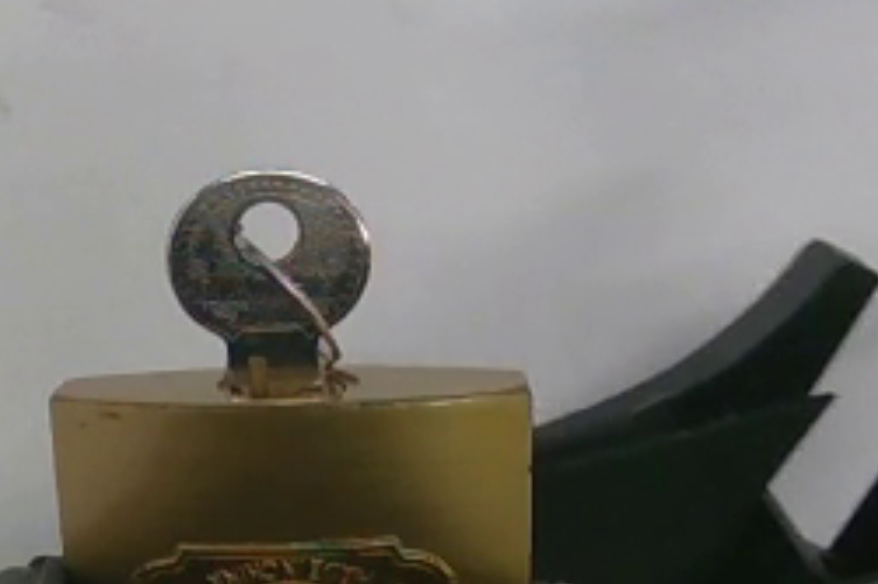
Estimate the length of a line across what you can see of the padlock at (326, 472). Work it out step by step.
Physical size ≈ 4.7 cm
Opposite edges: (57, 472), (529, 472)
Size in pixels = 529 - 57 = 472 px
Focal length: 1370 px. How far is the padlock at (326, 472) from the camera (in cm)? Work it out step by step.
Depth = focal length × physical size / size in pixels = 1370 × 4.7 / 472 = 13.6 cm
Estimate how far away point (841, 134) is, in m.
0.414
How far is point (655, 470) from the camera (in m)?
0.272
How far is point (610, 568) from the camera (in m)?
0.280
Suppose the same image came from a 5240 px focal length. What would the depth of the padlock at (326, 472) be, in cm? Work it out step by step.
Depth = focal length × physical size / size in pixels = 5240 × 4.7 / 472 = 52.2 cm
